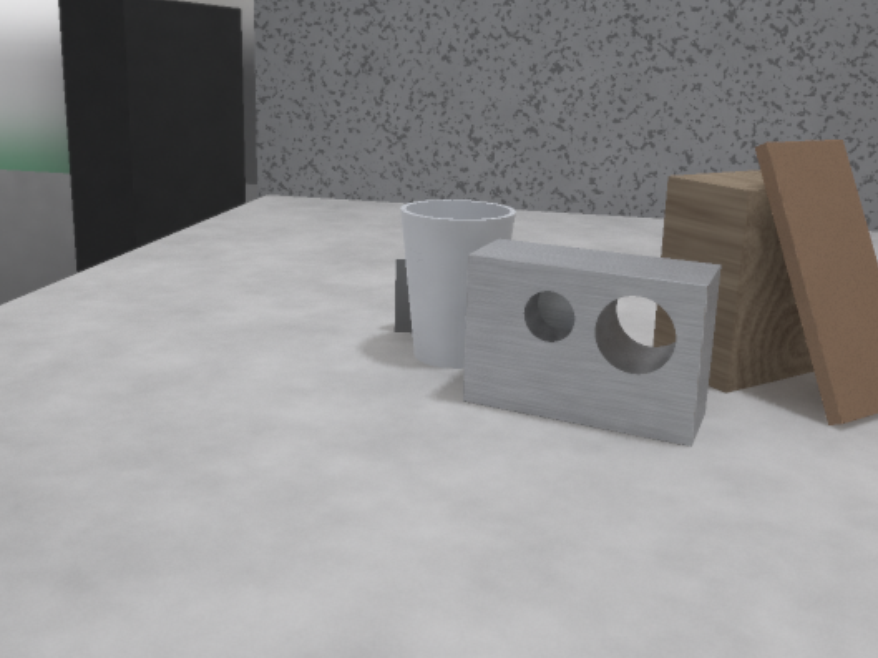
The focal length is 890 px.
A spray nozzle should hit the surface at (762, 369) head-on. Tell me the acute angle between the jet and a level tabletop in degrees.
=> 0 degrees.
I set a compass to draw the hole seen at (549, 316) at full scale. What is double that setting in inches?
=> 1.0 inches.
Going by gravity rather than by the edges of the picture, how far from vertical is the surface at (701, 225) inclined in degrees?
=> 0 degrees.
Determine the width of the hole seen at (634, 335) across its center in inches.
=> 1.5 inches.
